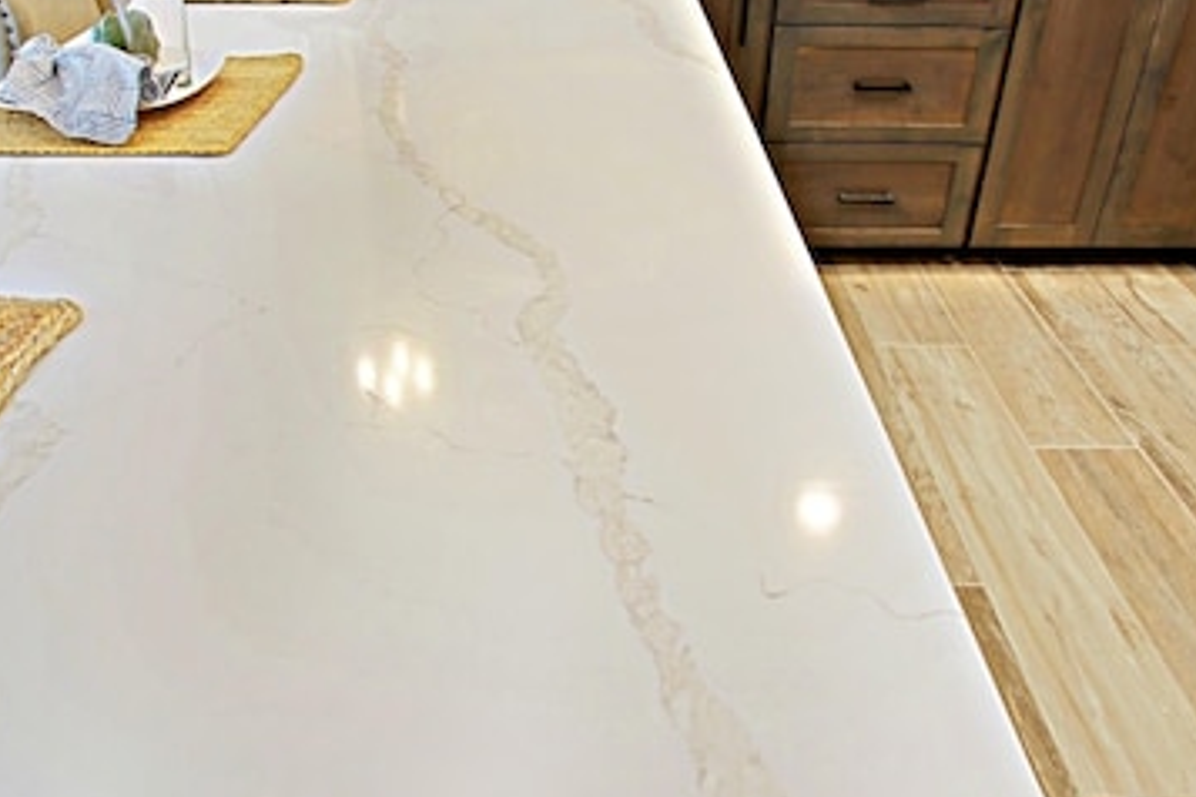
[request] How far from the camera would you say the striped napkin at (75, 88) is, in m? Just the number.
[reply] 1.49
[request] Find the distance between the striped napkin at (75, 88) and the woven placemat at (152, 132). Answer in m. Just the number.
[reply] 0.11
